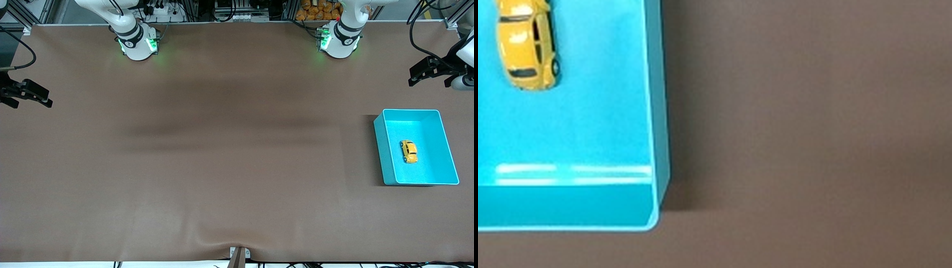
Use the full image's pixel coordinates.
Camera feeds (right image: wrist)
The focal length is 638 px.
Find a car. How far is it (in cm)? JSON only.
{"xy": [524, 31], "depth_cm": 57.8}
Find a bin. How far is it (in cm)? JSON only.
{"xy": [649, 40], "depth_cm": 53.2}
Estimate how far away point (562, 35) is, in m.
0.612
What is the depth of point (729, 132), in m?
0.626
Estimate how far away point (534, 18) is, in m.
0.581
